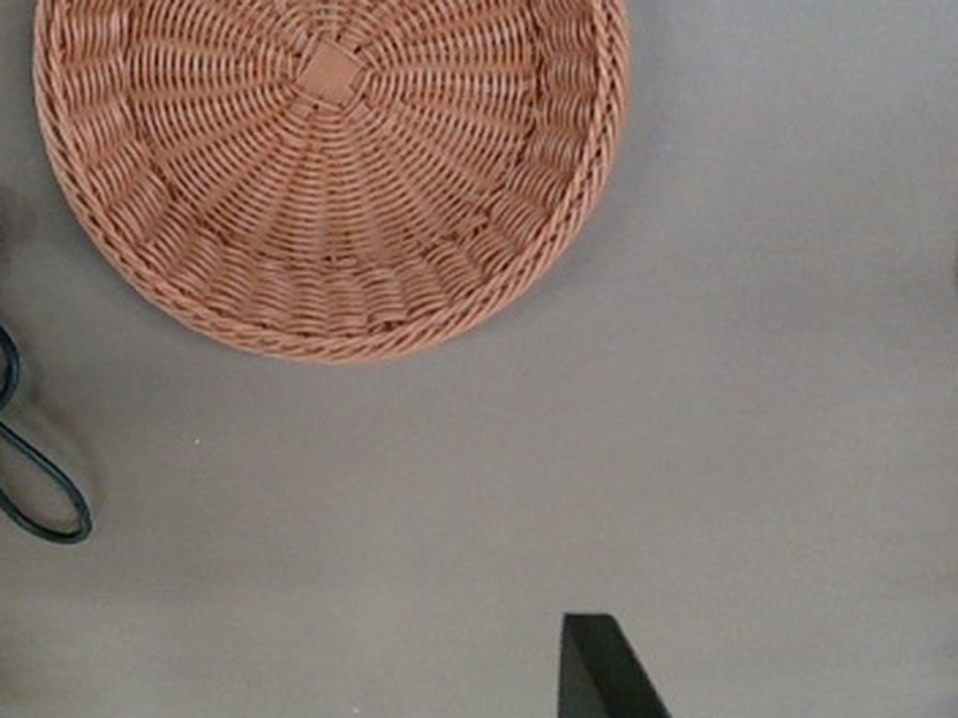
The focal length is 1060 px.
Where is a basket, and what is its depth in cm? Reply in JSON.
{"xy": [333, 25], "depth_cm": 54.6}
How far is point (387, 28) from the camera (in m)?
0.544
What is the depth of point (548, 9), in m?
0.534
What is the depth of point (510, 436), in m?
0.628
